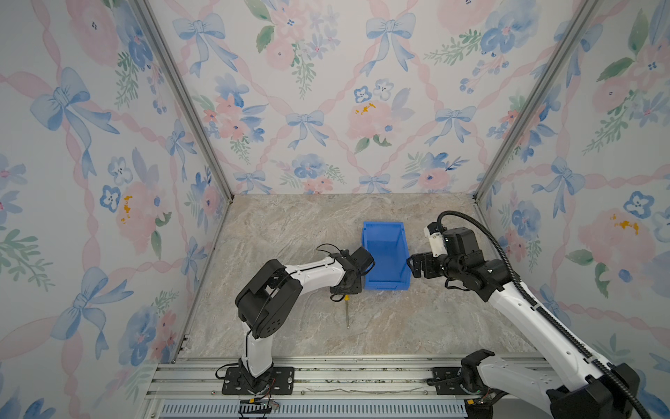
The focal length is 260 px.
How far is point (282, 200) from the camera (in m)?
1.211
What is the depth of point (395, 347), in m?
0.818
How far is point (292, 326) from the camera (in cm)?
85.7
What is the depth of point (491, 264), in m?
0.545
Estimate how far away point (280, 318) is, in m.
0.500
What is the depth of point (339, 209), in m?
1.175
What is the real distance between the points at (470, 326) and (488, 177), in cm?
65.4
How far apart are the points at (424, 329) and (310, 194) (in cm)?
75.2
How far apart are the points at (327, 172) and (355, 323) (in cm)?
64.3
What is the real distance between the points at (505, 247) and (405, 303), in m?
0.513
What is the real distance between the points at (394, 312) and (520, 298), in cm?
45.9
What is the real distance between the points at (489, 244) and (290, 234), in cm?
82.3
